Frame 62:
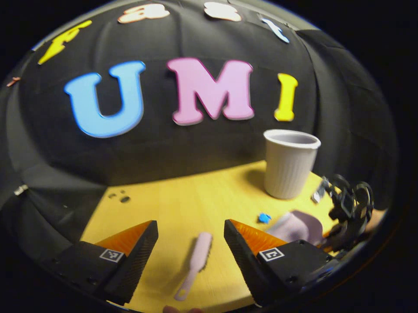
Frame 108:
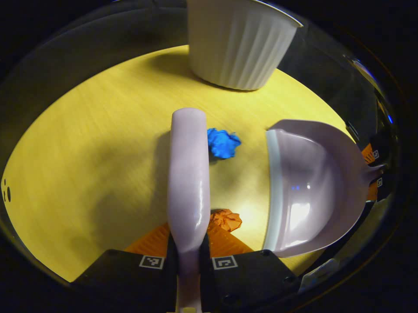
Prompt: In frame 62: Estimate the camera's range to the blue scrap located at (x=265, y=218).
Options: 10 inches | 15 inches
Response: 15 inches

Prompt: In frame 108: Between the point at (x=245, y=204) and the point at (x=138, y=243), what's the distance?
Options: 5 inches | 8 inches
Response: 5 inches

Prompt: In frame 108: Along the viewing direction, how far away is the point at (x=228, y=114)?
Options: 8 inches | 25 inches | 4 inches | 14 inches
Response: 8 inches

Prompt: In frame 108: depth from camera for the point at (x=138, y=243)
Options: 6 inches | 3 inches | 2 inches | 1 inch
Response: 3 inches

